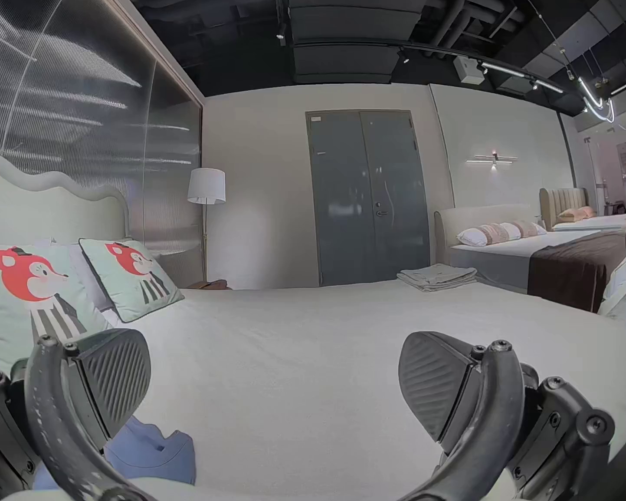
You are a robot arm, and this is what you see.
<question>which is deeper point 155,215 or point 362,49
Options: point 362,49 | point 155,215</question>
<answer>point 362,49</answer>
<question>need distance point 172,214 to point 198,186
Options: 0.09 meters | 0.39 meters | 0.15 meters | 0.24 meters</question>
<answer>0.39 meters</answer>
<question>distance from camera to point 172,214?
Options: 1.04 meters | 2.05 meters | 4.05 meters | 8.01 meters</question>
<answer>2.05 meters</answer>
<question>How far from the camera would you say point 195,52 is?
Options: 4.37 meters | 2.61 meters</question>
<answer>2.61 meters</answer>
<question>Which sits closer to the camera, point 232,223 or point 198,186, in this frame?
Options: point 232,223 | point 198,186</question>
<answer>point 198,186</answer>
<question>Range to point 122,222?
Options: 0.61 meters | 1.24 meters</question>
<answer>1.24 meters</answer>
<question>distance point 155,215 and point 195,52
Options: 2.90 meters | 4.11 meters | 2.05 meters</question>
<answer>2.90 meters</answer>
